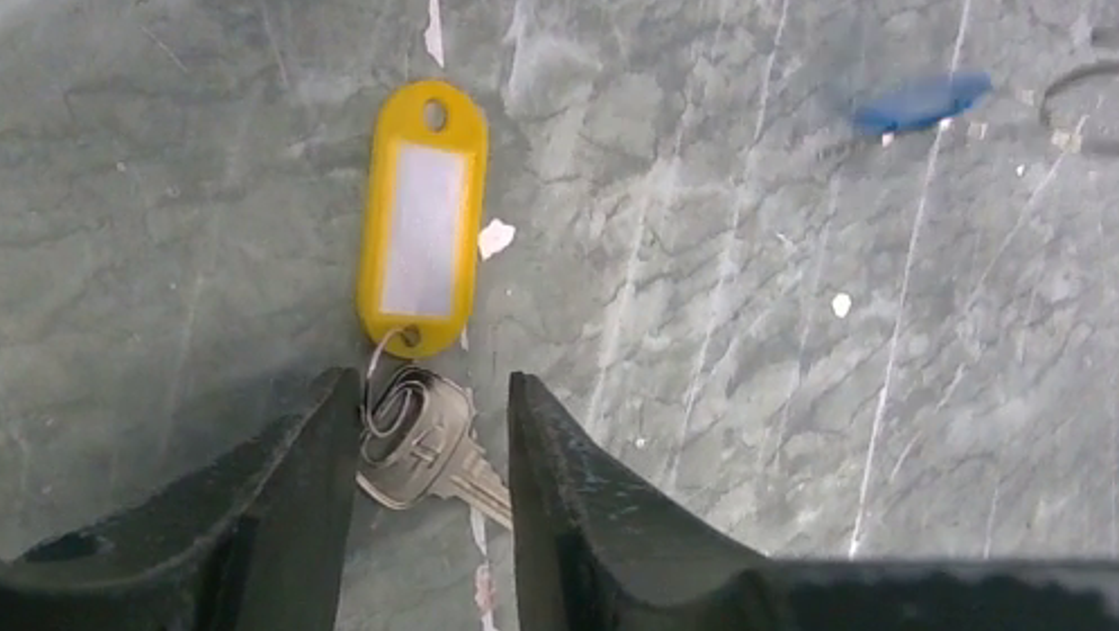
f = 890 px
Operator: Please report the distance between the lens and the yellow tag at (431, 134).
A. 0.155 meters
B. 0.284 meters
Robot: A. 0.155 meters
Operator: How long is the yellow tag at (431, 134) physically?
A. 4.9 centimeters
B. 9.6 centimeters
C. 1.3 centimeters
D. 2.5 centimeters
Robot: A. 4.9 centimeters
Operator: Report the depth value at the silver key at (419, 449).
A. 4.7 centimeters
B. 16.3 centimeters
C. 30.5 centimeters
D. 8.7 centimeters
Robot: B. 16.3 centimeters
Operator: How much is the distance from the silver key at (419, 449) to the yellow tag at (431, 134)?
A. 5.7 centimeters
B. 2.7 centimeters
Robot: A. 5.7 centimeters
